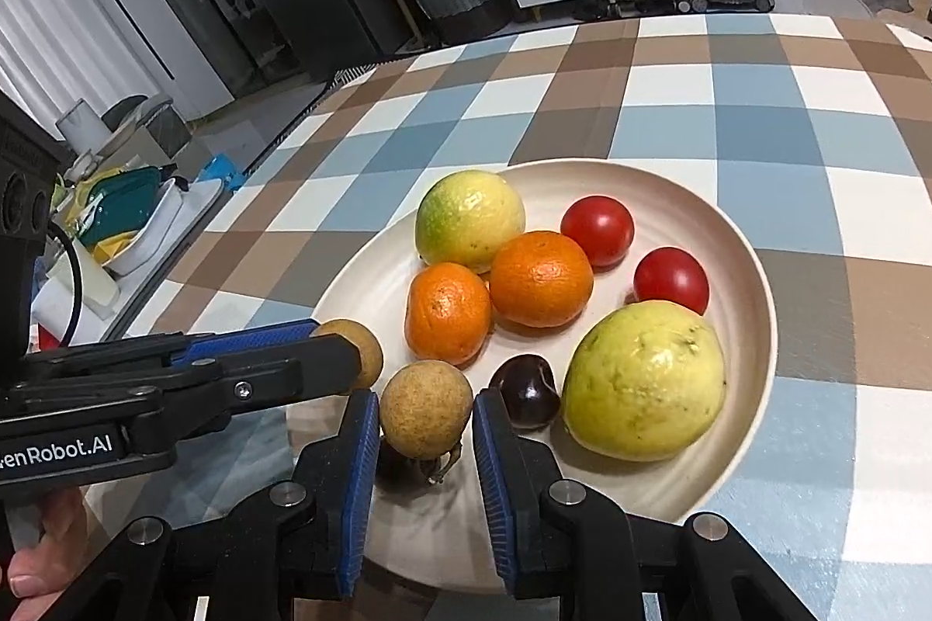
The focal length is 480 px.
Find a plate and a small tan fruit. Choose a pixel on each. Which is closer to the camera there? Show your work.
Plate: pixel (429, 536), depth ≈ 14.9 cm
Small tan fruit: pixel (424, 403), depth ≈ 11.8 cm
Comparison: 11.8 < 14.9
Answer: small tan fruit
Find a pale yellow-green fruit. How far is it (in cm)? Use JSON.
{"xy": [644, 382], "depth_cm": 11.5}
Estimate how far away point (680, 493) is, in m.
0.119
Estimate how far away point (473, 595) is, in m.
0.137
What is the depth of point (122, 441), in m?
0.087
